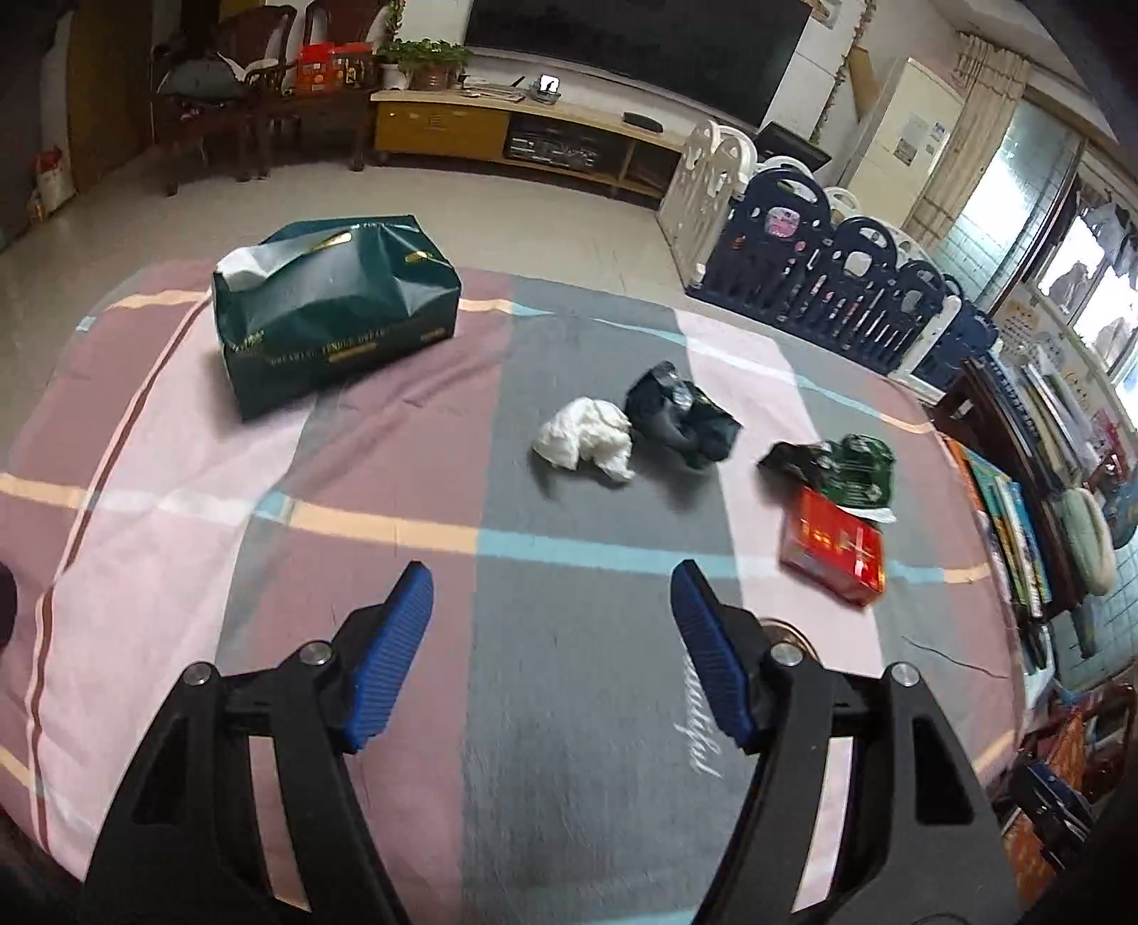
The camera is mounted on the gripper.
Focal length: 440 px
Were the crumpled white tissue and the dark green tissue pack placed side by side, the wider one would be the dark green tissue pack.
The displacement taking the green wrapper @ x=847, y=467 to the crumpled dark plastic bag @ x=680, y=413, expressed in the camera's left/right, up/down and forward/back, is 15.4 cm left, 3.4 cm up and 3.2 cm back.
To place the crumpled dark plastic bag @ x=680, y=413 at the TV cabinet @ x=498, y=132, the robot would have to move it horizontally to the left in the image.
